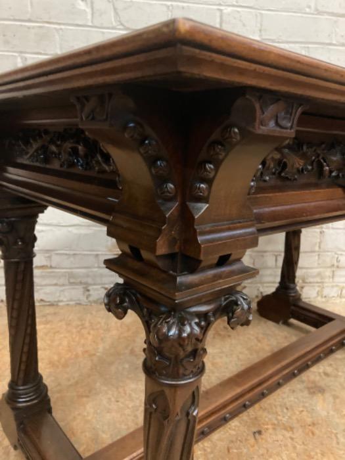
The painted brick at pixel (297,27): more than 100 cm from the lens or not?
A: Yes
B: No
A

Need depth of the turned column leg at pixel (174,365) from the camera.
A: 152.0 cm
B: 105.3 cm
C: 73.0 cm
C

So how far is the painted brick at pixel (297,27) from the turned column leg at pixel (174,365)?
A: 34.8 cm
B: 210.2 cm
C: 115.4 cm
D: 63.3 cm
C

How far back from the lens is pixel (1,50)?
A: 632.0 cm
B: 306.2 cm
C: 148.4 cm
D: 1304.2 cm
C

